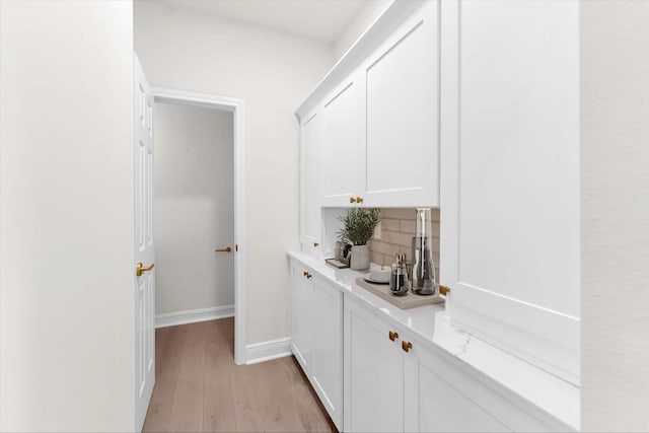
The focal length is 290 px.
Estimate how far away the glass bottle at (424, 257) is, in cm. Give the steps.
Endpoints: (423, 208), (423, 295)
Real size ~ 37.2 cm
Apparent size = 295 - 208 = 87 px
Depth = focal length * real size / apparent size = 290 * 37.2 / 87 = 124.0 cm
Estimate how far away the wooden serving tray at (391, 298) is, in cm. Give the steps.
Endpoints: (355, 282), (444, 302)
Real size ~ 36.3 cm
Apparent size = sqrt((444 - 355)**2 + (302 - 282)**2) = 91 px
Depth = focal length * real size / apparent size = 290 * 36.3 / 91 = 115.7 cm
